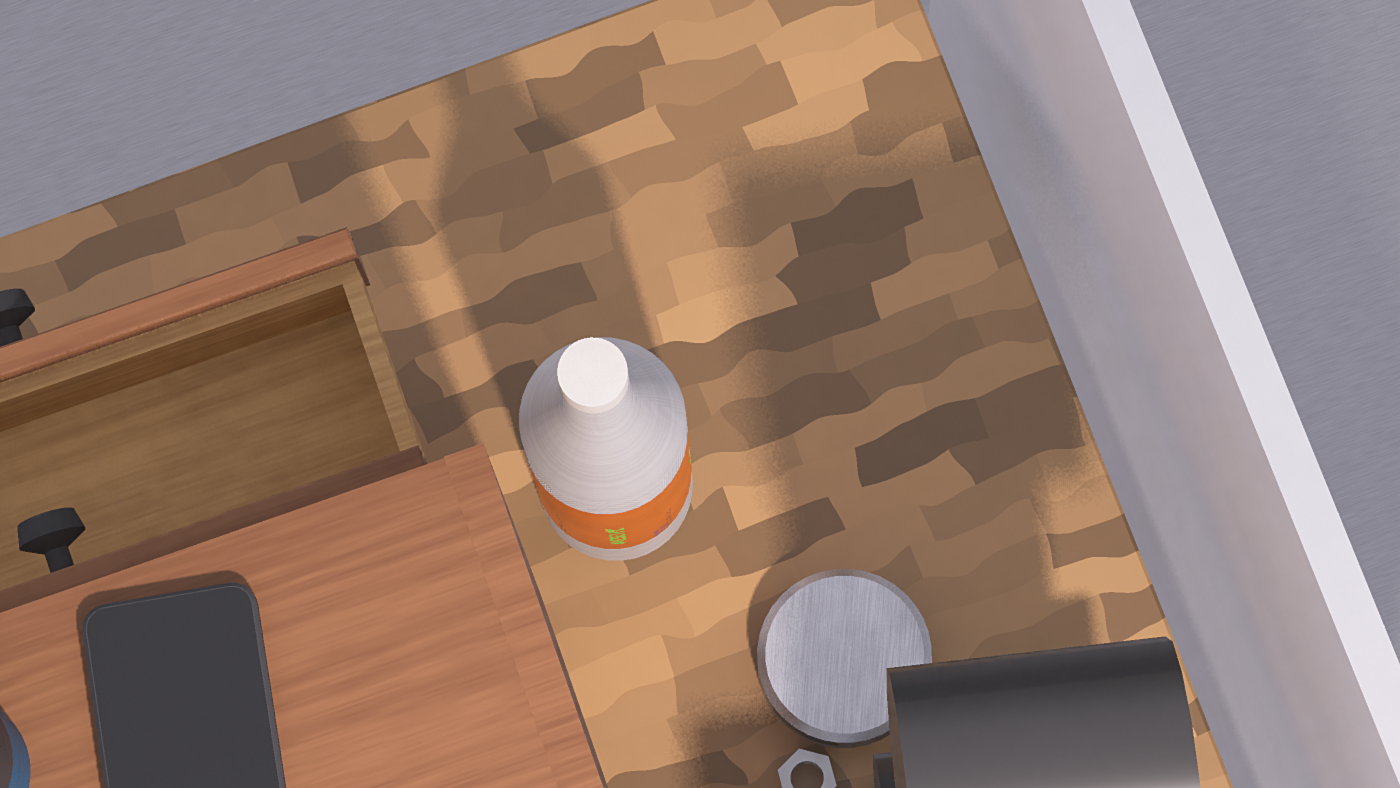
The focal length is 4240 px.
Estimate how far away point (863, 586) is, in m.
2.06
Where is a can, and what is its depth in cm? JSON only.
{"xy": [838, 655], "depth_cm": 205.4}
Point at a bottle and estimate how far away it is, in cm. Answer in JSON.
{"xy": [608, 447], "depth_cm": 187.9}
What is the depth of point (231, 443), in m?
1.83
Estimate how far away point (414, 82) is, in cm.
278.0
